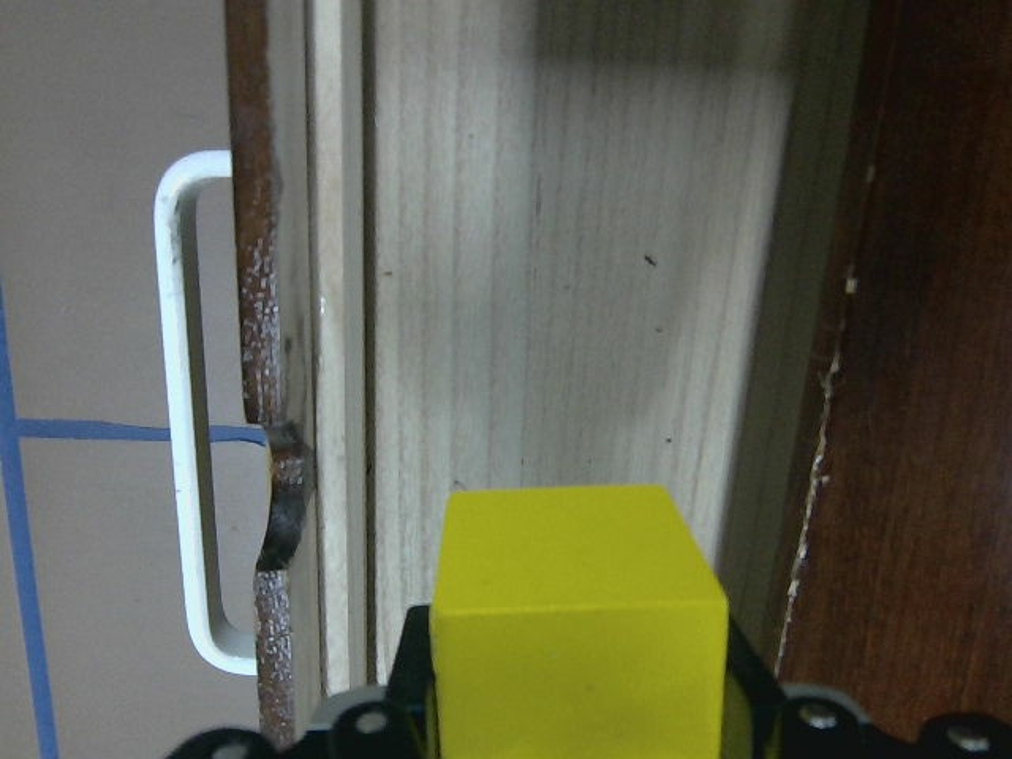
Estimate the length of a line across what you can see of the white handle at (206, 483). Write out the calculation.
Actual size ≈ 16.2 cm
Endpoints: (190, 154), (215, 666)
Size in the image = √((215 − 190)² + (666 − 154)²) = 513 px
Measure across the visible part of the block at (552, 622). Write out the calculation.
Actual size ≈ 4.9 cm
Endpoints: (430, 622), (726, 622)
Size in the image = 726 − 430 = 296 px
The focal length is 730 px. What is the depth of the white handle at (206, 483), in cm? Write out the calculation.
Depth = focal length × actual size ÷ size in the image = 730 × 16.2 ÷ 513 = 23.1 cm
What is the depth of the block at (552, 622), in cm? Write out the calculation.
Depth = focal length × actual size ÷ size in the image = 730 × 4.9 ÷ 296 = 12.1 cm
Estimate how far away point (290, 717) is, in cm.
20.3
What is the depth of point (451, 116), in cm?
23.0
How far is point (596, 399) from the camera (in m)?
0.258
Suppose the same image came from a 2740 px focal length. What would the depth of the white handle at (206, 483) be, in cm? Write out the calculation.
Depth = focal length × actual size ÷ size in the image = 2740 × 16.2 ÷ 513 = 86.5 cm
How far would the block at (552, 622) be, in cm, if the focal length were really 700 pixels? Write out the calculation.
Depth = focal length × actual size ÷ size in the image = 700 × 4.9 ÷ 296 = 11.6 cm
